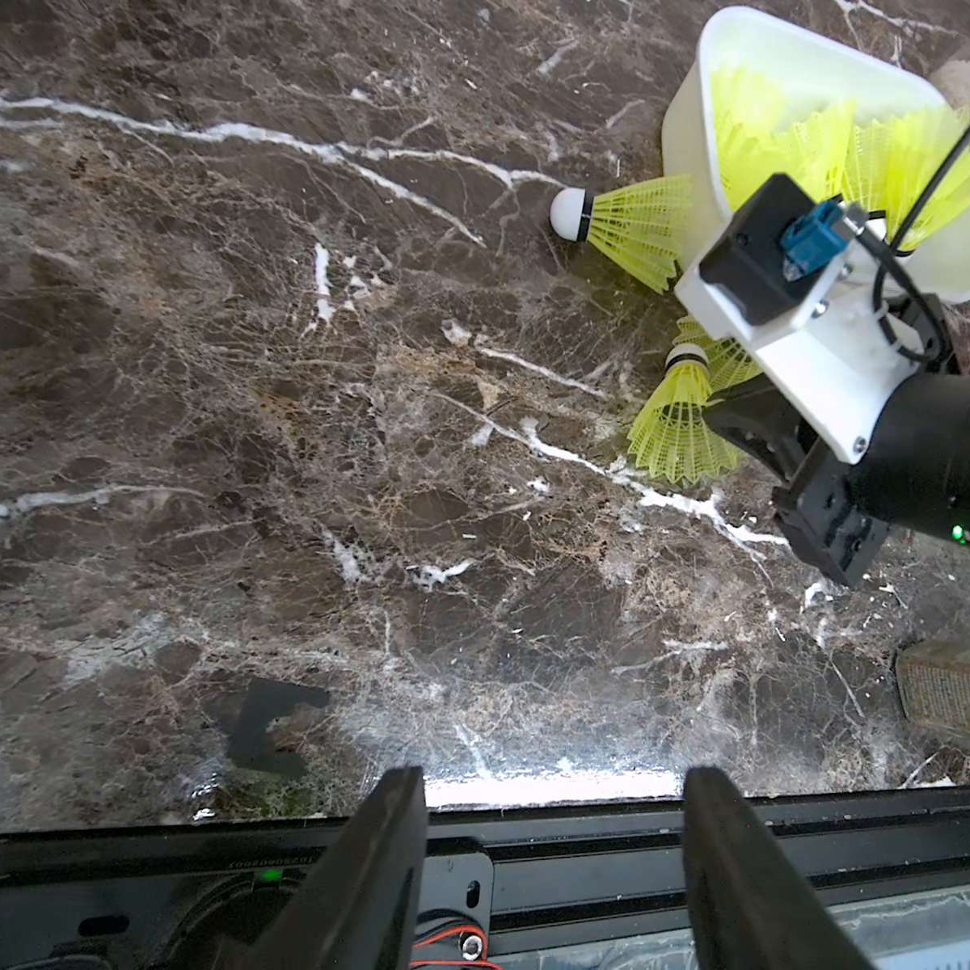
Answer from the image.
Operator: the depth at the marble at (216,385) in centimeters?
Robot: 25.7
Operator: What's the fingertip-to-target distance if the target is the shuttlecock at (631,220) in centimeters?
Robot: 29.4
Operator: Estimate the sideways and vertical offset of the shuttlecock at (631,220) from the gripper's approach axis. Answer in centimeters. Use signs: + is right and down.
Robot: [4.6, -7.4]
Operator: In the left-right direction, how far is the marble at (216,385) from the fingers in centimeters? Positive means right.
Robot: -15.8
